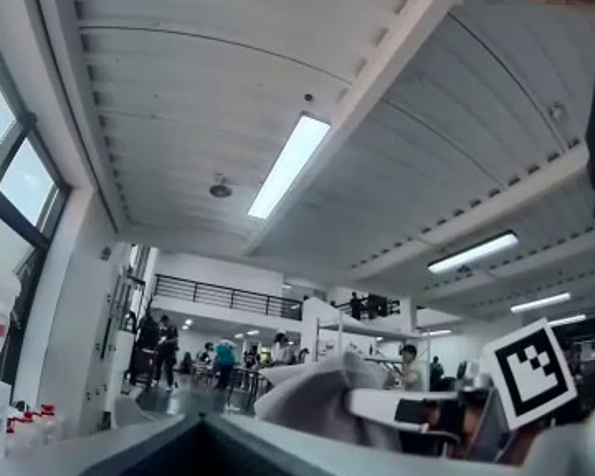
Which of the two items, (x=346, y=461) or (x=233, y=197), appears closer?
(x=346, y=461)

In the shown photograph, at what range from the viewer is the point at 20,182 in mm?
1171

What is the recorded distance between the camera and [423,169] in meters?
2.388

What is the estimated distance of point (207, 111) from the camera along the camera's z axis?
1789 mm

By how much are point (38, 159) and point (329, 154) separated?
2349mm

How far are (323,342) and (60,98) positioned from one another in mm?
4216

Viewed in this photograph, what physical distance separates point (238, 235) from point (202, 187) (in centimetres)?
110.1

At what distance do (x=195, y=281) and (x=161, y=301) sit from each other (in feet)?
2.138

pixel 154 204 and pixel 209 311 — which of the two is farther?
pixel 209 311

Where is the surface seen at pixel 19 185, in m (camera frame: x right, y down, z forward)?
(-1.994, -0.553, 1.154)

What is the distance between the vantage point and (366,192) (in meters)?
2.698

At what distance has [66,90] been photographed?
3.812ft

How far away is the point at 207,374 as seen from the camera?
137.26 inches

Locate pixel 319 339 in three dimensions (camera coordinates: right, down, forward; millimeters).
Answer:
(411, 1556, 3837)

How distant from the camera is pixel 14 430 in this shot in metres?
0.507

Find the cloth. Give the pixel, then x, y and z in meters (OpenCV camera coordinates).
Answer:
[326, 404], at (0.038, 0.157, 0.219)

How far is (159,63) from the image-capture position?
1.386 m

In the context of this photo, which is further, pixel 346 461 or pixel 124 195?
pixel 124 195
